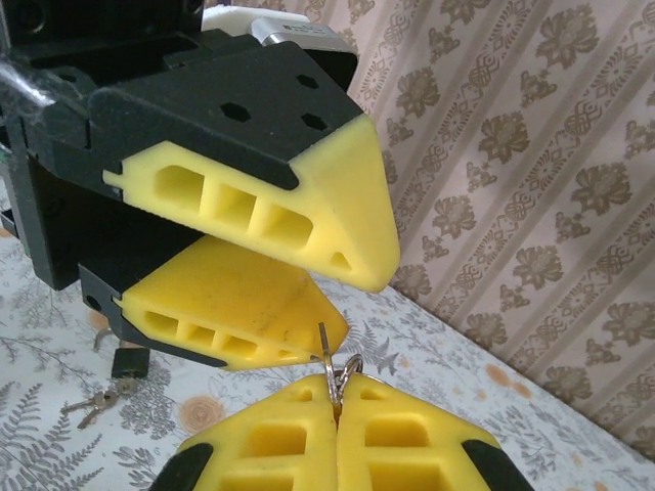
Question: Report the depth value at the small dark padlock @ (129,360).
Answer: roughly 37.8 centimeters

Question: What's the z-distance of the point at (121,400) from the camera?
Answer: roughly 35.6 centimeters

Question: Where along the depth axis is the point at (180,150), counting from the camera?
Answer: roughly 7.1 centimeters

Question: In this picture, how far from the camera is the point at (305,142)?
Answer: roughly 7.7 centimeters

